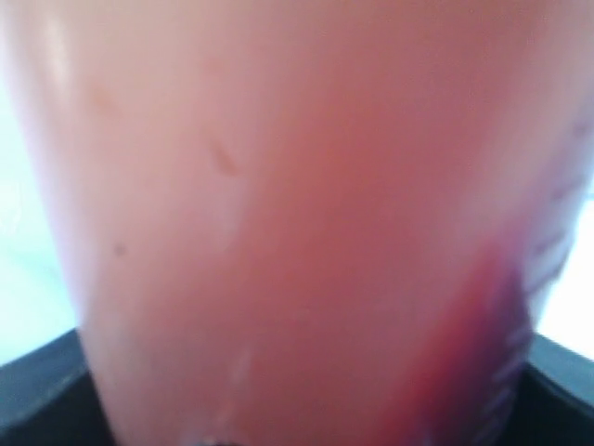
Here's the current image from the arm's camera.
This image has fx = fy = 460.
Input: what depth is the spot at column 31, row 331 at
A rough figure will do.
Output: around 33 inches
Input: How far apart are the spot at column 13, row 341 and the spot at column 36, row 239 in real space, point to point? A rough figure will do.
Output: around 7 inches
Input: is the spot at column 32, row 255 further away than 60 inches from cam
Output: nope
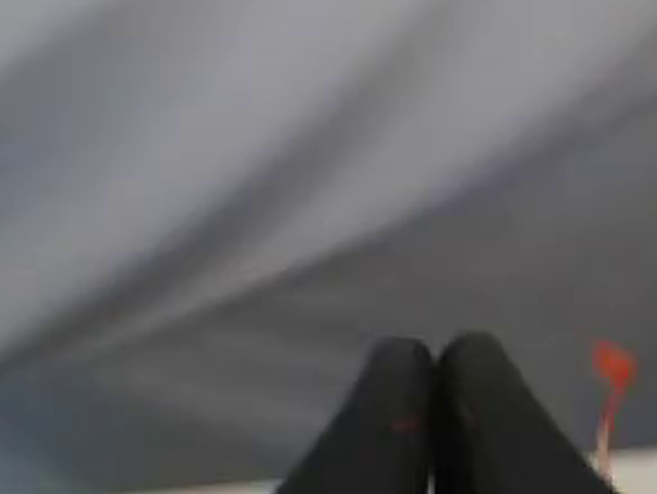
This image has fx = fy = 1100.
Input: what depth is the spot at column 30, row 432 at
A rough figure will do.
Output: around 50 inches
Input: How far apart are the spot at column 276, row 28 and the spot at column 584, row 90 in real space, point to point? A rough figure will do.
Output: around 12 inches
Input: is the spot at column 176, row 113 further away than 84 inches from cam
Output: nope
